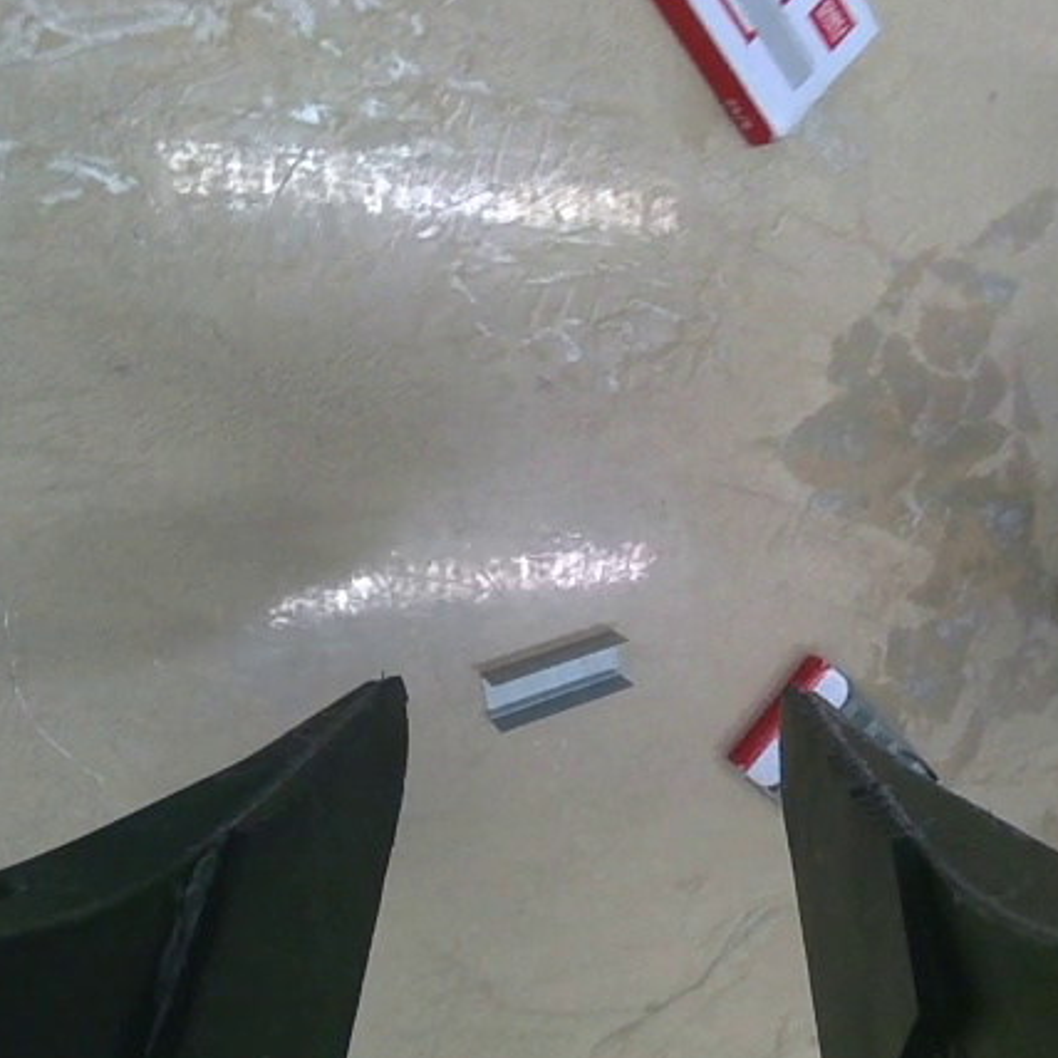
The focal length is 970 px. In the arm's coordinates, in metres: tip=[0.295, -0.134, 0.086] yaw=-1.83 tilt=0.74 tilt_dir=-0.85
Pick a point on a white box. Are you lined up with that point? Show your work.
White box: at (774, 21)
Spot straight below the gripper: (442, 579)
Error right in the picture ≈ 0.076 m
Error up in the picture ≈ 0.120 m
Picture right, in the arm's axes = (cos(yaw), sin(yaw)) = (cos(-1.83), sin(-1.83)) = (-0.256, -0.967)
Picture up, in the arm's axes = (-sin(yaw), cos(yaw)) = (0.967, -0.256)
Move = error right × picture right + error up × picture up = 0.076 × (-0.256, -0.967) + 0.120 × (0.967, -0.256) = (0.097, -0.104) m
Target = tip + move = (0.295, -0.134) + (0.097, -0.104) = (0.392, -0.238) m
Length of the move = √(0.097² + (-0.104)²) = 0.142 m
Lined up (within 0.02 m)? 0.142 ≥ 0.02, so no
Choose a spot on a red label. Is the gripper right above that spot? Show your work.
Red label: at (831, 18)
Spot straight below the gripper: (442, 579)
Error right in the picture ≈ 0.091 m
Error up in the picture ≈ 0.124 m
Picture right, in the arm's axes = (cos(yaw), sin(yaw)) = (cos(-1.83), sin(-1.83)) = (-0.256, -0.967)
Picture up, in the arm's axes = (-sin(yaw), cos(yaw)) = (0.967, -0.256)
Move = error right × picture right + error up × picture up = 0.091 × (-0.256, -0.967) + 0.124 × (0.967, -0.256) = (0.097, -0.120) m
Target = tip + move = (0.295, -0.134) + (0.097, -0.120) = (0.392, -0.254) m
Length of the move = √(0.097² + (-0.120)²) = 0.154 m
Lined up (within 0.02 m)? 0.154 ≥ 0.02, so no
